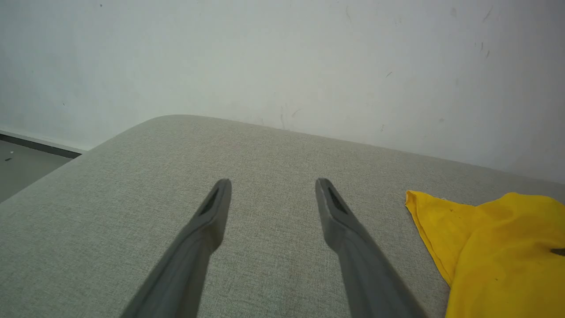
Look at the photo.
measured depth of pixel (377, 56) (centimetres): 48.3
pixel (502, 177) depth from viewpoint (centimetres): 38.1
nearer to lens (pixel (304, 205) / pixel (214, 172)): pixel (304, 205)
pixel (46, 298) depth (from camera) (centimetres): 16.7
